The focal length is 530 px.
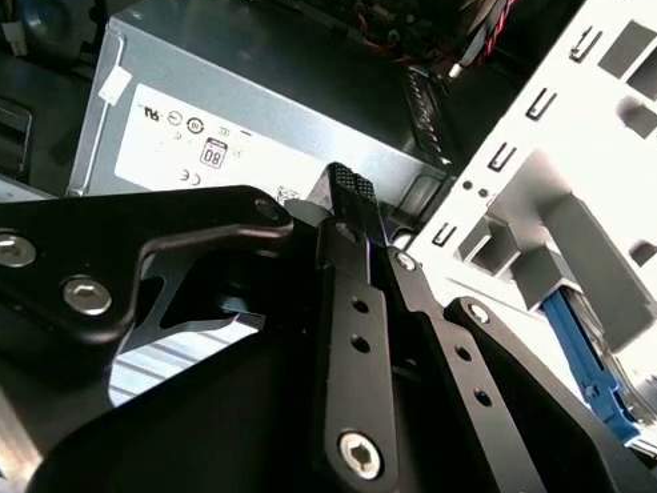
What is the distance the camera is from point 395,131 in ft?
0.73

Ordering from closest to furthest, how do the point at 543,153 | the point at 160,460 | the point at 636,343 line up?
the point at 160,460 < the point at 636,343 < the point at 543,153

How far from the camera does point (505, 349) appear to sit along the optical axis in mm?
106

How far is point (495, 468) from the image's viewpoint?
70 mm

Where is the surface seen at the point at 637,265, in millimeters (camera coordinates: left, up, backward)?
(-238, -15, -411)

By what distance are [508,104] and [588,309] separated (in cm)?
23.3

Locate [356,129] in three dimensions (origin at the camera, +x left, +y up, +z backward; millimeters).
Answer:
(-11, 45, -202)

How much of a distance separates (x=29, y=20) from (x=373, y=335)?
0.34 meters

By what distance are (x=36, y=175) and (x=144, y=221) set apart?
175 mm

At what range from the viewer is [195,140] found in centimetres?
20.6

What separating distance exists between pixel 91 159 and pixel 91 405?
16.8 centimetres

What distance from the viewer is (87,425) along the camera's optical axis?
0.205 feet

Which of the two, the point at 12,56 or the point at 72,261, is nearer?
the point at 72,261

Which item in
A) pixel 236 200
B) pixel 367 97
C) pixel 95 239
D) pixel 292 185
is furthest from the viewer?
pixel 367 97

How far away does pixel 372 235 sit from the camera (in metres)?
0.13

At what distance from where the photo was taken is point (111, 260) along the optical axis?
7.9 centimetres

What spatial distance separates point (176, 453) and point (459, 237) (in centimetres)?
16.6

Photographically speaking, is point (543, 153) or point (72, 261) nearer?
point (72, 261)

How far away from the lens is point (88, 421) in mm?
64

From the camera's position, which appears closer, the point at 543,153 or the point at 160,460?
the point at 160,460

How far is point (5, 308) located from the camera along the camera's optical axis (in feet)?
0.21

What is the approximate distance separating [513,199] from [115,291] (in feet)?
1.18

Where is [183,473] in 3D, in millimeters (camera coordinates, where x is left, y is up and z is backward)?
(17, -26, -61)
